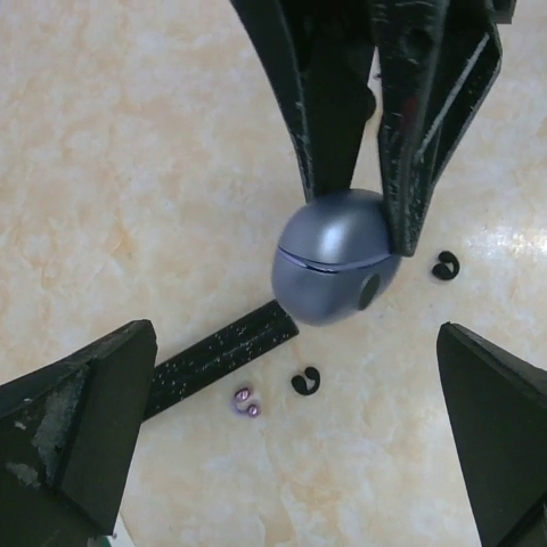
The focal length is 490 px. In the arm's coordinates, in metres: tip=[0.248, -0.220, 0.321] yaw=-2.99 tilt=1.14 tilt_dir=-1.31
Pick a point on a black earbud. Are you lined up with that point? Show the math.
Black earbud: at (312, 373)
Where the gripper would land if lowered straight down: (366, 383)
Gap right in the image ~ -0.046 m
Gap up in the image ~ 0.009 m
Image right, in the arm's axes = (cos(yaw), sin(yaw)) = (cos(-2.99), sin(-2.99)) = (-0.989, -0.151)
Image up, in the arm's axes = (-sin(yaw), cos(yaw)) = (0.151, -0.989)
Move = gap right * image right + gap up * image up = -0.046 * (-0.989, -0.151) + 0.009 * (0.151, -0.989) = (0.047, -0.002) m
New position = tip + move = (0.248, -0.220) + (0.047, -0.002) = (0.295, -0.222) m
Length of the move = sqrt(0.047**2 + (-0.002)**2) = 0.047 m
Lined up (within 0.02 m)? 0.047 >= 0.02, so no
